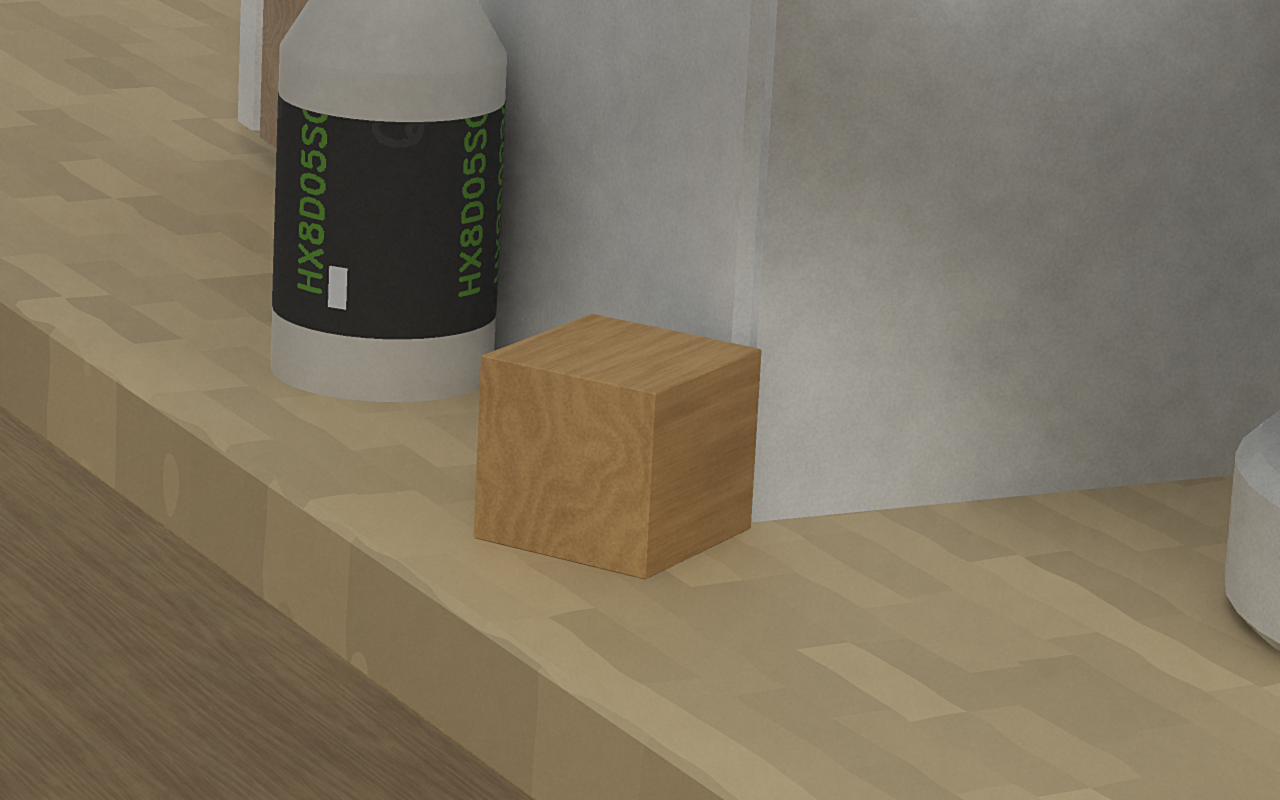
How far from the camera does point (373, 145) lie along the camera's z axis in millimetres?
1039

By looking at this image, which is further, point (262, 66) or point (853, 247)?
point (262, 66)

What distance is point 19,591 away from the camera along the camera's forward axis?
9.886 ft

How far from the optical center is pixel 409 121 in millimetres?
1038

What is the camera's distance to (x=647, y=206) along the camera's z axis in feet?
3.302

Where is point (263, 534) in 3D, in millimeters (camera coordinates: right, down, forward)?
(-82, 29, 1003)

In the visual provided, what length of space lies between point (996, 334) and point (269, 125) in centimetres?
32.0

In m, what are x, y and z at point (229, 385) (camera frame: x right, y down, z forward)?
(-0.095, -0.003, 1.063)

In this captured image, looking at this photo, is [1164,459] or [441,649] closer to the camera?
[441,649]

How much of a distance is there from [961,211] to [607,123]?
87 millimetres

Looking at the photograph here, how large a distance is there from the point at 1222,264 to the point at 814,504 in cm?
10.9

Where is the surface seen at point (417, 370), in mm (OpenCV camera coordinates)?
(-51, -7, 1056)

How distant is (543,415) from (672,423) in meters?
0.027

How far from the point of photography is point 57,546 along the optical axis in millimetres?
3106

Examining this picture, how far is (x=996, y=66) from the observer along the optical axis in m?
0.979

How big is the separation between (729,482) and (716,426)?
0.051 feet

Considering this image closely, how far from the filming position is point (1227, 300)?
102.1cm

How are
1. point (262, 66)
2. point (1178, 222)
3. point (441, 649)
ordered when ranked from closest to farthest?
point (441, 649) → point (1178, 222) → point (262, 66)

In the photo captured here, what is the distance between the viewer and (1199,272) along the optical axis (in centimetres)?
101.6

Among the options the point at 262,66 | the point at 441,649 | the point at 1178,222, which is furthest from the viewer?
the point at 262,66

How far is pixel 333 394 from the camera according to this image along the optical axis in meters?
1.058

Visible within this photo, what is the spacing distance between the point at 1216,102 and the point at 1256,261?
0.130ft
